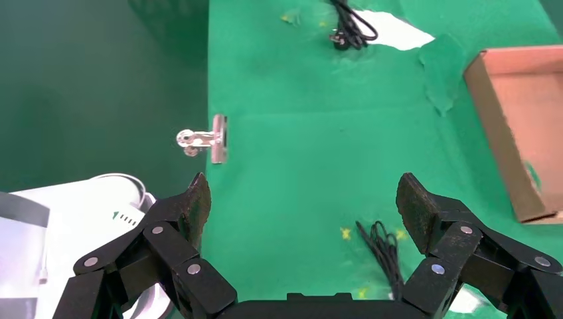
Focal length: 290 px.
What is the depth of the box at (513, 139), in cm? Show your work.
Real span ≈ 22.2 cm
Edges: (513, 48), (513, 209)
Apparent span = 209 − 48 = 161 px
Depth = focal length × real span / apparent span = 290 × 22.2 / 161 = 40.0 cm
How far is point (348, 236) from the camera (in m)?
0.347
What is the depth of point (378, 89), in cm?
43.1
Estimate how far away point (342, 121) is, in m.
0.409
